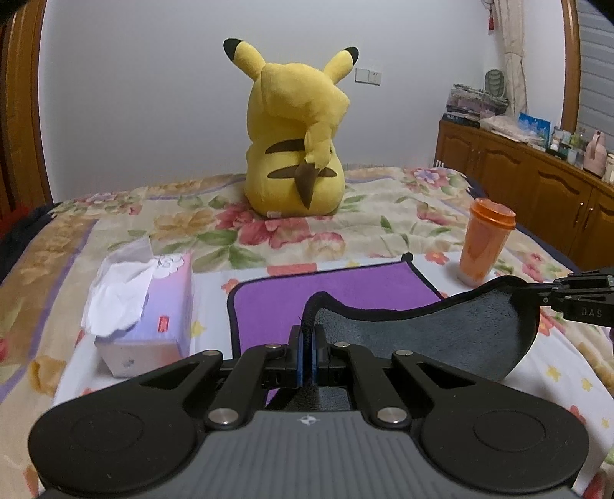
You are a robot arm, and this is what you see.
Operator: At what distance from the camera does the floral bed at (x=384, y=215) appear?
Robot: 67.7 centimetres.
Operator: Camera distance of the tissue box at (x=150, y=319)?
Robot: 23.8 centimetres.
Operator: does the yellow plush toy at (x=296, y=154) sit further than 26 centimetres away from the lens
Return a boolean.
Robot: True
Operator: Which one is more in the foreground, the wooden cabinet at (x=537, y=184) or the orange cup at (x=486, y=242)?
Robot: The orange cup.
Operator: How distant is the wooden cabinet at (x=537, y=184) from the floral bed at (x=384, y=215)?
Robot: 105.5 centimetres.
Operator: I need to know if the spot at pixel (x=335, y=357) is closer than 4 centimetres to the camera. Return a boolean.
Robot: False
